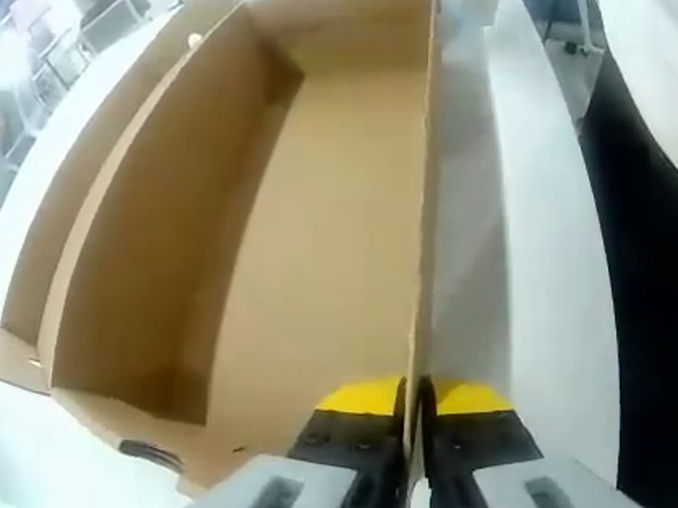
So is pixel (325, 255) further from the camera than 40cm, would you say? No.
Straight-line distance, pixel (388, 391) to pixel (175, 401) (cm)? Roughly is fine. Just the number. 15
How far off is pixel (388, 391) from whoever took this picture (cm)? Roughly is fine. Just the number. 9
